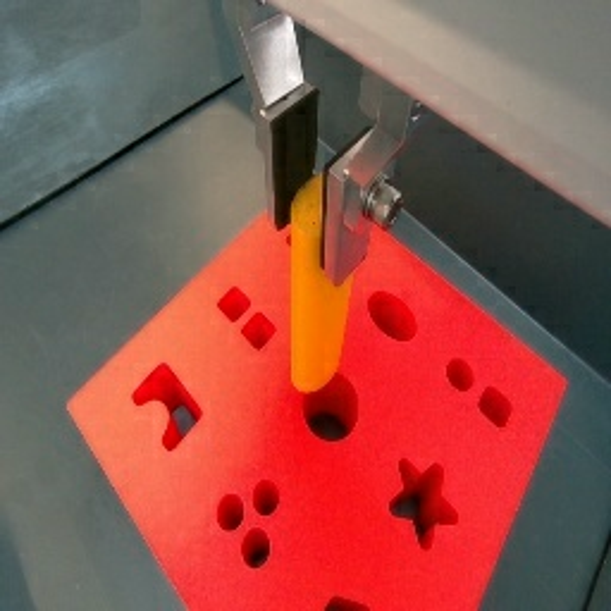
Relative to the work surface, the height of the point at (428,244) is 0.0 cm.
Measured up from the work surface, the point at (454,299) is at 4.9 cm.
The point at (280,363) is 5.0 cm above the work surface.
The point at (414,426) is 4.9 cm above the work surface.
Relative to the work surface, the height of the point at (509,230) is 4.1 cm.
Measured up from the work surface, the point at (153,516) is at 5.0 cm.
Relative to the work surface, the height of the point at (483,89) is 23.1 cm.
